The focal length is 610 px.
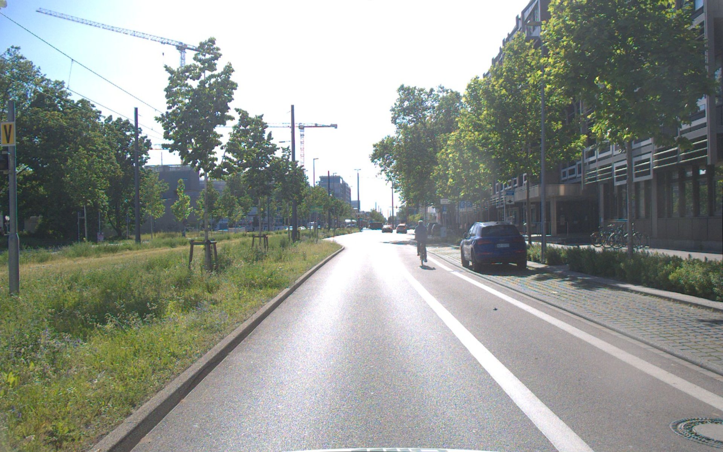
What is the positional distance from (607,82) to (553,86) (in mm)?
1409

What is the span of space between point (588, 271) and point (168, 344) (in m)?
13.8

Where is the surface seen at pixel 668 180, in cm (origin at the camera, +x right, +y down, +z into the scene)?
(1399, -185, 2823)

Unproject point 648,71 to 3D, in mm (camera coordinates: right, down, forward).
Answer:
(6736, -3446, 14592)

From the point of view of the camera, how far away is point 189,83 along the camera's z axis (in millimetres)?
16091

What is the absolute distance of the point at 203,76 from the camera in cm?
1640

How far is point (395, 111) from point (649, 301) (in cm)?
5924

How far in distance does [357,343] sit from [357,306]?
391cm

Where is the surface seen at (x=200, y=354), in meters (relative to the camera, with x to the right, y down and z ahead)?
(-1.94, 1.46, 7.05)

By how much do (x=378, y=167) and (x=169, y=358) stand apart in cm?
6871

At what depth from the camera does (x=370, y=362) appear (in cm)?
717

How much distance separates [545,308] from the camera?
1193 centimetres

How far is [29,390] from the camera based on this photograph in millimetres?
5189

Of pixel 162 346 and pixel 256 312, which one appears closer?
pixel 162 346

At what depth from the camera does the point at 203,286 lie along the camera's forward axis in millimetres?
14336

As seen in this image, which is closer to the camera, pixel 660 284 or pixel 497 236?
pixel 660 284

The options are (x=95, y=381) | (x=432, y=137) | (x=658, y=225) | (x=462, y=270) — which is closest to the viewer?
(x=95, y=381)

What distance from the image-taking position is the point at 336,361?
7.22m

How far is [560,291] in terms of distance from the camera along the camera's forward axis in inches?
573

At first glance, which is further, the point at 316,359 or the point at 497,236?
the point at 497,236

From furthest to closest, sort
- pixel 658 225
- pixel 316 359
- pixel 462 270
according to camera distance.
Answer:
pixel 658 225
pixel 462 270
pixel 316 359

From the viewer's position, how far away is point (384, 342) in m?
8.37

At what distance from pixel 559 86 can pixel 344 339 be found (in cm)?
1163
